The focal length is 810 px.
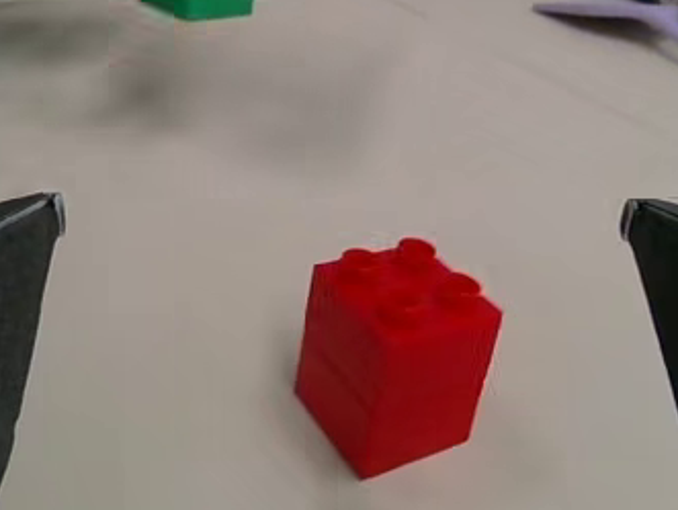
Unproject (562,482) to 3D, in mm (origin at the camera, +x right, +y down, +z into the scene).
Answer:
(50, 51, 193)

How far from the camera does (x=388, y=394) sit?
173 mm

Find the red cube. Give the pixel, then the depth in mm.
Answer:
[398,353], 168 mm

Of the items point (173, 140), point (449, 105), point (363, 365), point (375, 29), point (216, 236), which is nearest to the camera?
point (363, 365)

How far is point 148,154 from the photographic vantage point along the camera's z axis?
0.299m

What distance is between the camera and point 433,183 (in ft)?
1.040

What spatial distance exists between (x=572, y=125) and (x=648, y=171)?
0.049 m

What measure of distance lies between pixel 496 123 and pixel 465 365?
0.223 meters

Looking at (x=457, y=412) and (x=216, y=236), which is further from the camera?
(x=216, y=236)

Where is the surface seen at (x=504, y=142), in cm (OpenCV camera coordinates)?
(7.4, -5.1, 36.3)

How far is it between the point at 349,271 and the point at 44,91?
21.3cm

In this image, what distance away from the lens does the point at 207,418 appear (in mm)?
193

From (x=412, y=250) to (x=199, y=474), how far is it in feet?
0.224

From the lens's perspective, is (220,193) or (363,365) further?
(220,193)

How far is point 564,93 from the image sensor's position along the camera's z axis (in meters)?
0.437

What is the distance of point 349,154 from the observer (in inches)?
12.83

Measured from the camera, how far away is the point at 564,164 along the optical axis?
35.2 centimetres

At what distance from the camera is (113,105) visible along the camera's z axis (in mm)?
332
